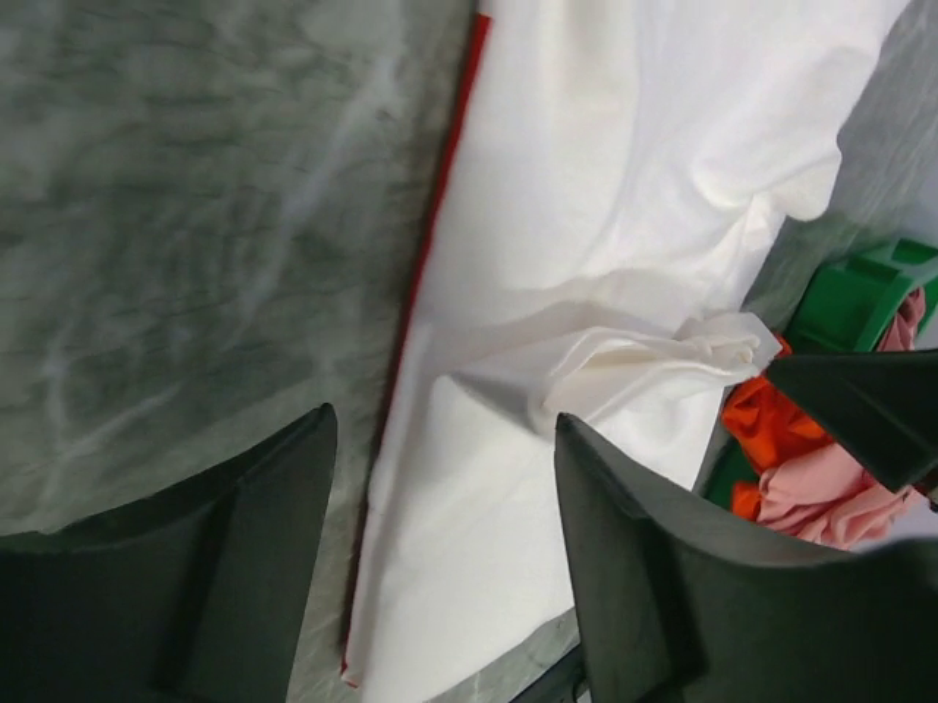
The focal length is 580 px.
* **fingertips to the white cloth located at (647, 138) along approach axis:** 4.0 inches.
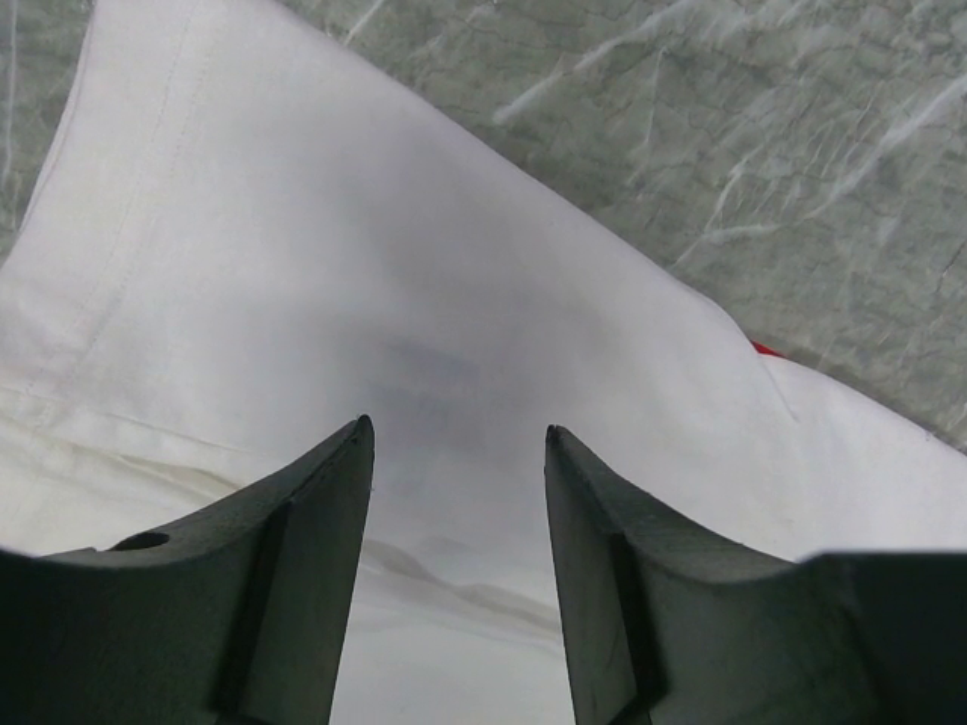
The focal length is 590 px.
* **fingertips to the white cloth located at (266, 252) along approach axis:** 2.1 inches.
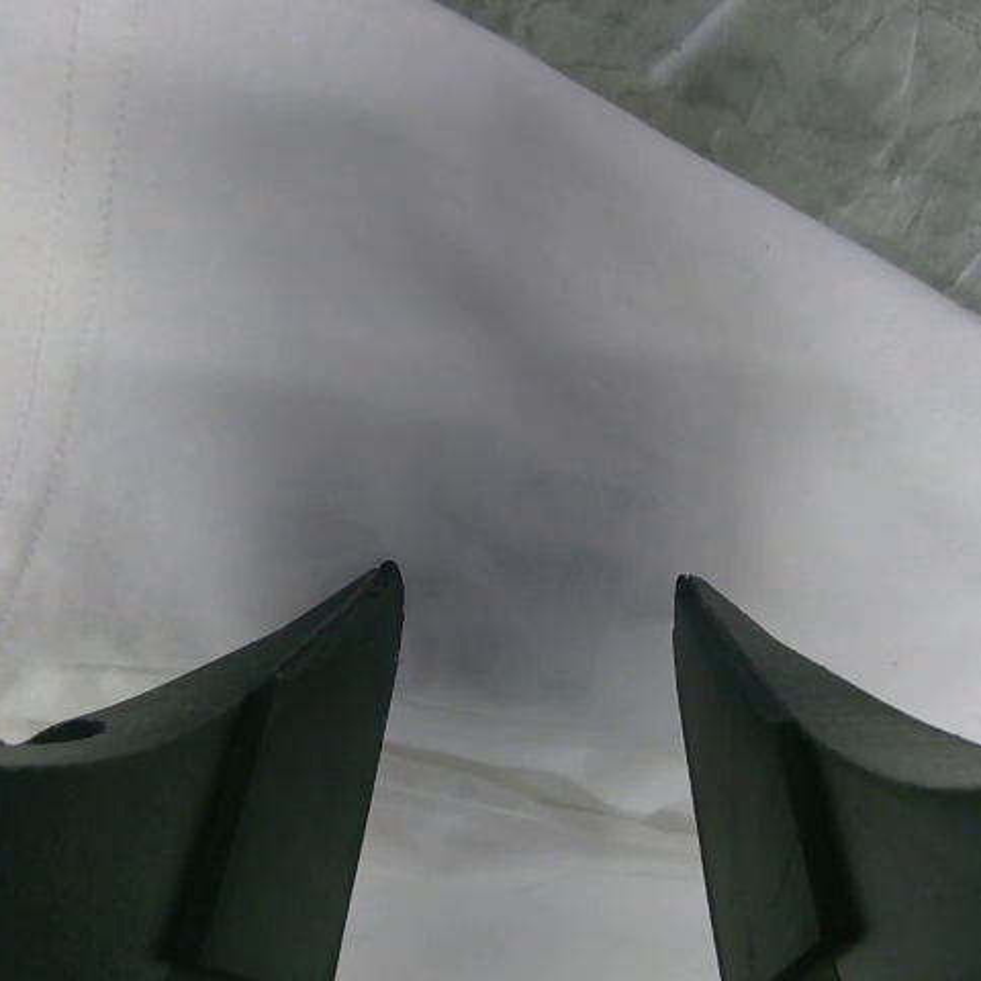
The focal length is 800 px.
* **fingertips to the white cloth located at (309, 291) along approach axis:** 1.2 inches.
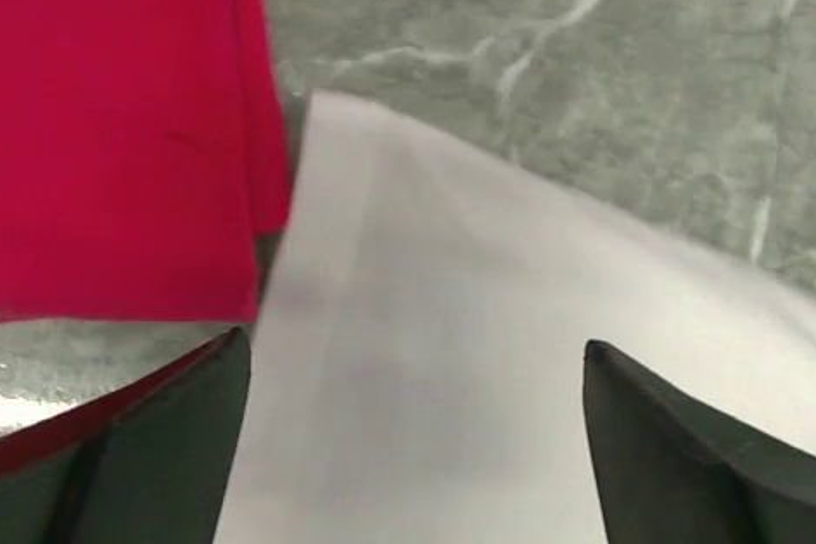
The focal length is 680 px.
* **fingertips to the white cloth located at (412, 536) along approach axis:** 0.4 inches.
